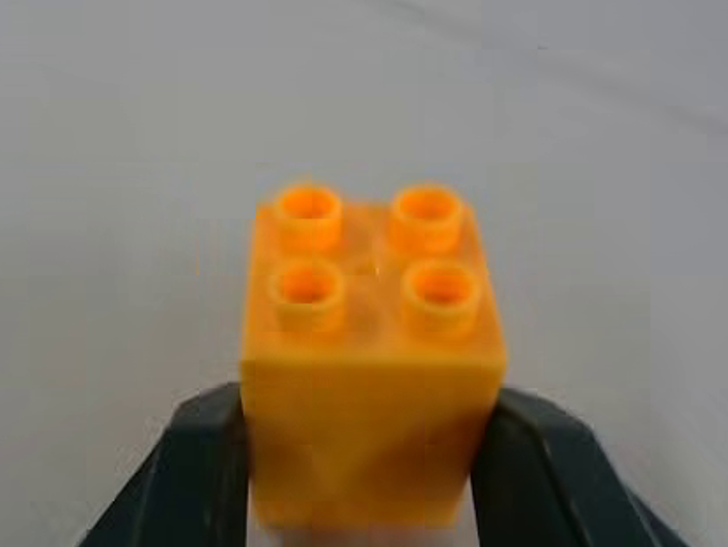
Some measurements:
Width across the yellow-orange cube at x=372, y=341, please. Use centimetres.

3.0 cm

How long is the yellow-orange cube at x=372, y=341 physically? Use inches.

1.8 in

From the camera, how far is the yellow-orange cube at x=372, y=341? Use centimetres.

8.1 cm

